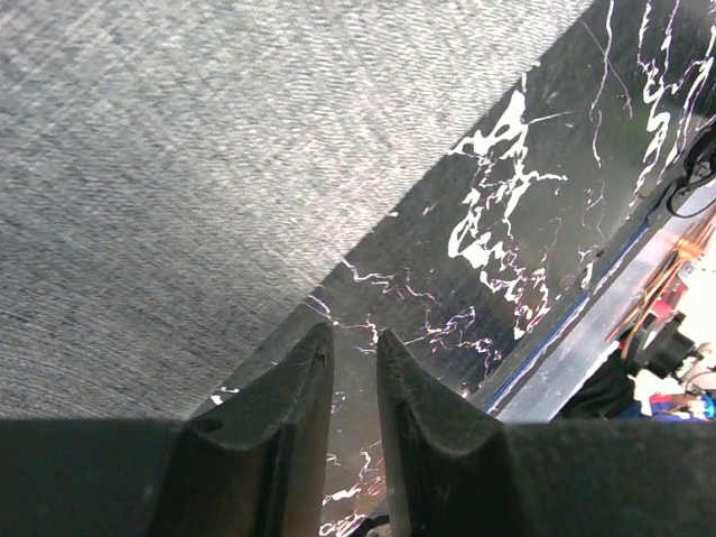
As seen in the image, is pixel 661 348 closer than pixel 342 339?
No

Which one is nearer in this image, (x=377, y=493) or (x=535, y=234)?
(x=535, y=234)

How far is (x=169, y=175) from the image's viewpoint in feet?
0.344

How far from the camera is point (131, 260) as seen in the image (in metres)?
0.111

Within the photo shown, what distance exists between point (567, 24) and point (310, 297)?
0.430ft

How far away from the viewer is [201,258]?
0.407 ft

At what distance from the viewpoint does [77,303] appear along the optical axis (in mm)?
108

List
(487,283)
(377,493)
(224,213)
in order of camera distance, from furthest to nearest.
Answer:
1. (377,493)
2. (487,283)
3. (224,213)

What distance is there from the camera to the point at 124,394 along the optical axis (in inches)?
5.25

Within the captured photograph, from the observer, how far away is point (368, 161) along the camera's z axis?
144mm

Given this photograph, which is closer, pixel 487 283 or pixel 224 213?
pixel 224 213

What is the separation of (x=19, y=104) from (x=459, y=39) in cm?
11.1

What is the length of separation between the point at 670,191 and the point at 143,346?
18.53 inches

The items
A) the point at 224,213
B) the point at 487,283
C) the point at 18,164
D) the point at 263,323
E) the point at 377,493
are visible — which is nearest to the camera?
the point at 18,164

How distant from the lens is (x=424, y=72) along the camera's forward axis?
0.138 metres

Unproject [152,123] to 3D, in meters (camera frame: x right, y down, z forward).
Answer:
(-0.041, -0.029, 0.096)

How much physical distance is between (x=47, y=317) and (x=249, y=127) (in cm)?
6.1

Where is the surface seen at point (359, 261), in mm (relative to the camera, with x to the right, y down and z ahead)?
(0, -2, 173)

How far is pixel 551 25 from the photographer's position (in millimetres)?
165

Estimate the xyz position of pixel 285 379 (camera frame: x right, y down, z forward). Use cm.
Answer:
(-1.5, 2.2, 9.7)

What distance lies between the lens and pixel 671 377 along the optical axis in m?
1.065

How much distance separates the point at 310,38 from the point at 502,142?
106 mm

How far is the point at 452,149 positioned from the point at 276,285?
78 millimetres
